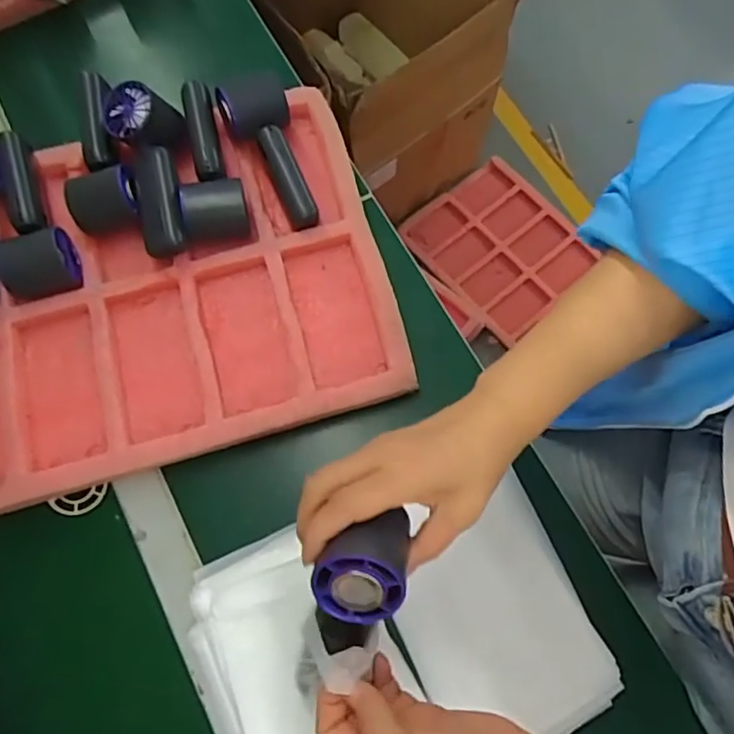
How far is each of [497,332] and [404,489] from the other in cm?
104.4

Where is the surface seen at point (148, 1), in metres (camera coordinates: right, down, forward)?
(-0.240, -0.400, 0.656)

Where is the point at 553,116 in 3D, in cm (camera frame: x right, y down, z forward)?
(53.4, -71.8, 171.4)

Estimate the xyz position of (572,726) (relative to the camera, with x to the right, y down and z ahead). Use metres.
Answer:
(0.158, 0.277, 0.461)

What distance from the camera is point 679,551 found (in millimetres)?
402

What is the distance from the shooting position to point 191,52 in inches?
26.48

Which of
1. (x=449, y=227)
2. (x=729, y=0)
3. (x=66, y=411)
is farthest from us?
(x=729, y=0)

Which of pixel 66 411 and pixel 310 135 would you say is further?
pixel 310 135

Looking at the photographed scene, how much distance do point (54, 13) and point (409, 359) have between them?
561 millimetres

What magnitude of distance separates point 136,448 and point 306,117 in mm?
362

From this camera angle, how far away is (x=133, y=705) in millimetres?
546

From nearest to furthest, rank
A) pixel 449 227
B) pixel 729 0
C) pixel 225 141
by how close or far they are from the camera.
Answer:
pixel 225 141
pixel 449 227
pixel 729 0

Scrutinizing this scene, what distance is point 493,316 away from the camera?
133.8 cm

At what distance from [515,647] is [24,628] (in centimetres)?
43.4

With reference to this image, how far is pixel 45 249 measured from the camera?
1.736ft

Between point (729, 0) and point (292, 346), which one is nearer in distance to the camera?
point (292, 346)

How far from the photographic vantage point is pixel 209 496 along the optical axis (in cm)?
52.1

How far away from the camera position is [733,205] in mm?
280

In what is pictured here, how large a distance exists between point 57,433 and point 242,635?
0.771ft

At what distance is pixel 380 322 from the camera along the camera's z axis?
0.54 metres

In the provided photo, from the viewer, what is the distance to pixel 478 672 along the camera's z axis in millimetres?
496

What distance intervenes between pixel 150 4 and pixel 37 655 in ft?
2.19

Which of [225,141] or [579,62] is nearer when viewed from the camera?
[225,141]
